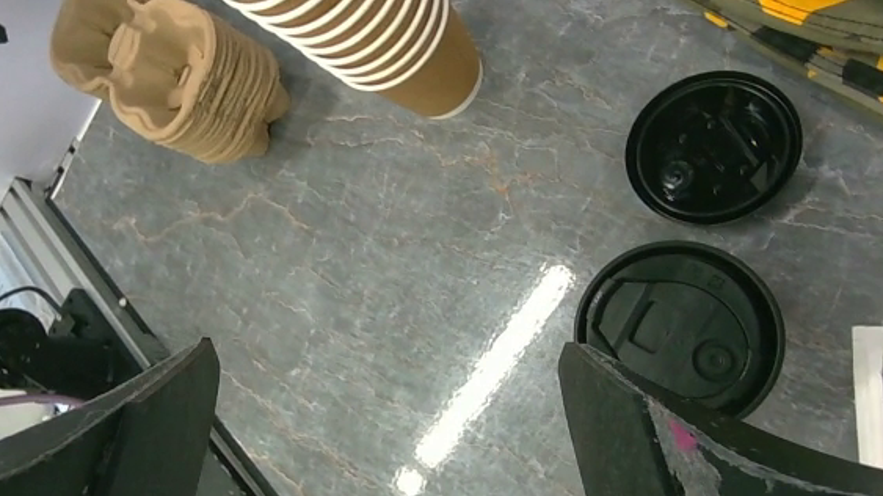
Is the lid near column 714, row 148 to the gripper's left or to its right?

Right for the lid near column 714, row 148.

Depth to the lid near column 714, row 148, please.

Approximately 36cm.

